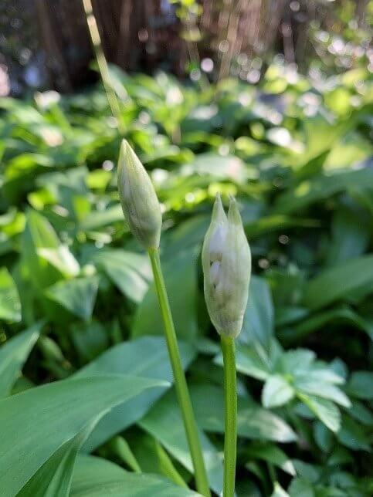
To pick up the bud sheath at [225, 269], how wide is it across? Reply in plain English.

I'd estimate 1.0cm.

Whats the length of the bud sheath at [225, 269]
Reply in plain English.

Probably 3.1cm.

